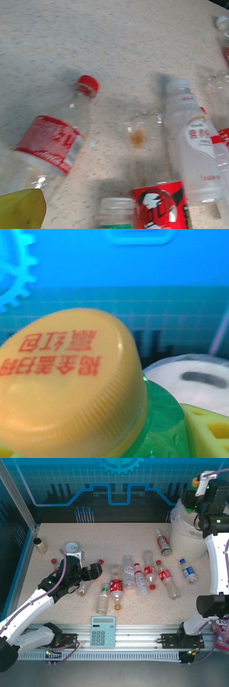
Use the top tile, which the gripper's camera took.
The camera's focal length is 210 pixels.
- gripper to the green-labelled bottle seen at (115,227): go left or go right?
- It's left for the green-labelled bottle seen at (115,227).
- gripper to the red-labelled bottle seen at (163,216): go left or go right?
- It's right for the red-labelled bottle seen at (163,216).
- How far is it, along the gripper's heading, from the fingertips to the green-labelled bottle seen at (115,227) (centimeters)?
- Still 8.5 centimeters.
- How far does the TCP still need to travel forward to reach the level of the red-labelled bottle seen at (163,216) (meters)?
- About 0.098 meters along the axis.
